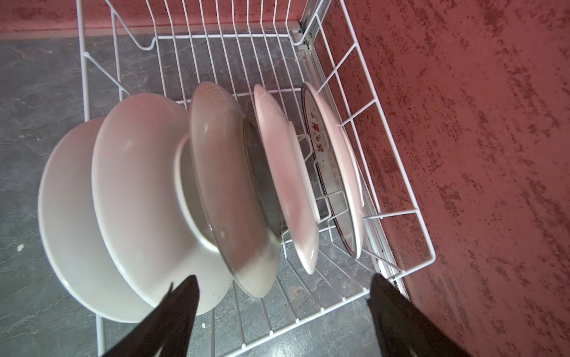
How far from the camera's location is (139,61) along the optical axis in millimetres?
327

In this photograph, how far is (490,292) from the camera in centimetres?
25.4

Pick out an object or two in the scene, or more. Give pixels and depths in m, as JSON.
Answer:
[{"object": "round pale ceramic plates", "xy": [148, 185], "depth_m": 0.136}]

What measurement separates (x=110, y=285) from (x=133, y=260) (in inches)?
1.61

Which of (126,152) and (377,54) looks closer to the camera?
(126,152)

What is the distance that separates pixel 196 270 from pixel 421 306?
0.41 meters

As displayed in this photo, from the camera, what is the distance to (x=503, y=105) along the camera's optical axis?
20.5 cm

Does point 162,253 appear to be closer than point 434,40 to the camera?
Yes

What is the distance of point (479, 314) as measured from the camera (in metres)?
0.27

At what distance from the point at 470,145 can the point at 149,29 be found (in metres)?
0.51

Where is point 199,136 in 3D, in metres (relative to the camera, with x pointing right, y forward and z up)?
(-0.054, 0.131, 0.023)

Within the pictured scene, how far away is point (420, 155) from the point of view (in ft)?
0.98

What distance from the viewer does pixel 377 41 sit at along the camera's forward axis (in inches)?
12.79

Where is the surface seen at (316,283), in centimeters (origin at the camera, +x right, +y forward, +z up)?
(5.4, 30.9, -15.8)

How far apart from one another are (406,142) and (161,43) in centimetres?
43.3

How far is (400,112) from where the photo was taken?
0.31 metres

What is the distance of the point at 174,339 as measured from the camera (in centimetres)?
7.7

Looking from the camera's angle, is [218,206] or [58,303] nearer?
[218,206]
